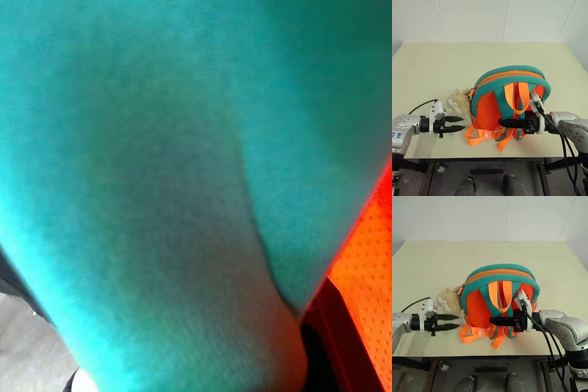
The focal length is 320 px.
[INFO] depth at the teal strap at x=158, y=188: 49 mm
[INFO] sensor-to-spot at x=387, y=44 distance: 48 mm
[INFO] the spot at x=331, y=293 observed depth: 66 mm
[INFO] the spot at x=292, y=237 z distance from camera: 56 mm
